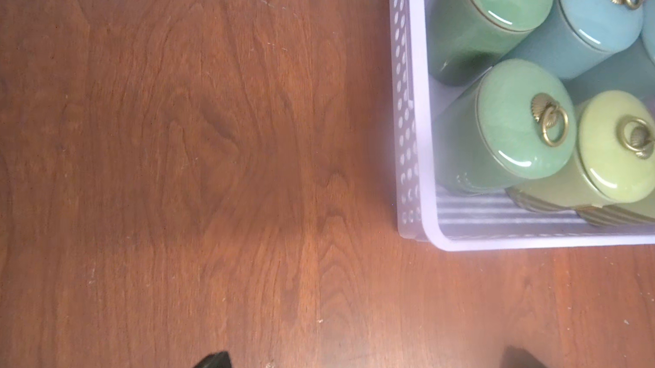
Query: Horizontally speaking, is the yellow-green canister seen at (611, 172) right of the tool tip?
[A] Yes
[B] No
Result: [A]
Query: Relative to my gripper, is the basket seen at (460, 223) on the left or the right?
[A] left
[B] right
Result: [B]
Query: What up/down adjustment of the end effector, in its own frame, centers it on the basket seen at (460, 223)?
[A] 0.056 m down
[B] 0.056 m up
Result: [A]
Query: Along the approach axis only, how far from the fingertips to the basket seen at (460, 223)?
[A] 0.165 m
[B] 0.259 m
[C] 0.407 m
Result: [A]
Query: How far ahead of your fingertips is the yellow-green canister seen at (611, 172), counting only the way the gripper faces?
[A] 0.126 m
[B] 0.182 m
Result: [A]
